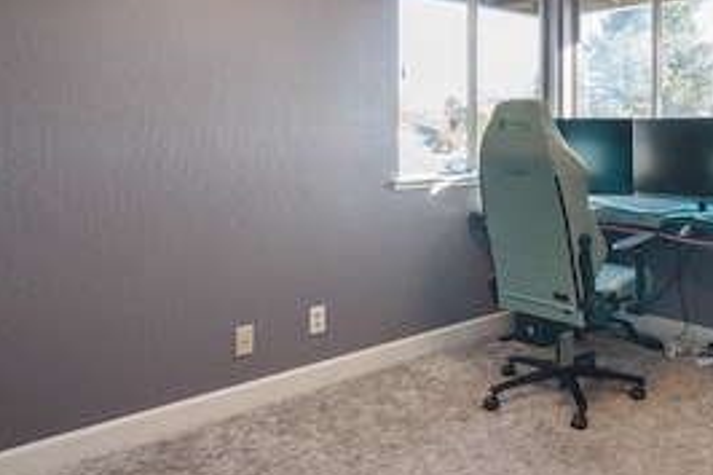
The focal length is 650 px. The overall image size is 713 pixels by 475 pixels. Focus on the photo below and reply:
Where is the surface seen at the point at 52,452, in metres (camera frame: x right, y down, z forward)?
(-0.96, 0.69, 2.81)

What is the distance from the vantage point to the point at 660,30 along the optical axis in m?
3.39

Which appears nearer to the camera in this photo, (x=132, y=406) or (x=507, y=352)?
(x=132, y=406)

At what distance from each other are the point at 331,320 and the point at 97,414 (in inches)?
36.2

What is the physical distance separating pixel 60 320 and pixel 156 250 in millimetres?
363

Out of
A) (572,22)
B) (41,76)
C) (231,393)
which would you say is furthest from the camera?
(572,22)

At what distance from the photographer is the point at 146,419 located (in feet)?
9.70

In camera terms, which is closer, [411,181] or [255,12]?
[255,12]

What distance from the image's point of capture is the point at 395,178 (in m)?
3.42

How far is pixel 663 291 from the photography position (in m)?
3.46

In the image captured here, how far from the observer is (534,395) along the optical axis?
115 inches

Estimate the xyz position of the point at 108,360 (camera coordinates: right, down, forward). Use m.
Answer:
(-0.83, 0.41, 2.88)

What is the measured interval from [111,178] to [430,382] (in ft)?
5.17

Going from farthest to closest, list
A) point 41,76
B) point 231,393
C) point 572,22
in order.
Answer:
point 572,22 → point 231,393 → point 41,76

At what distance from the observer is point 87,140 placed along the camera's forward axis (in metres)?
2.71

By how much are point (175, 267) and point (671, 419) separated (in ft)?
6.77

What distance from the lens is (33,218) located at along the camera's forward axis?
2.68 meters

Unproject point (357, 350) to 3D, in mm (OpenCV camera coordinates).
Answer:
(51, 514, 3396)

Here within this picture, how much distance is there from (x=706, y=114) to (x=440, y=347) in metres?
1.93

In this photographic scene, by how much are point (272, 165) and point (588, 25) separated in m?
2.16

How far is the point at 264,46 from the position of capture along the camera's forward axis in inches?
117

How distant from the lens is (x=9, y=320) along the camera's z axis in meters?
2.70

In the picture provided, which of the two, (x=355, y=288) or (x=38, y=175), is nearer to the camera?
(x=38, y=175)
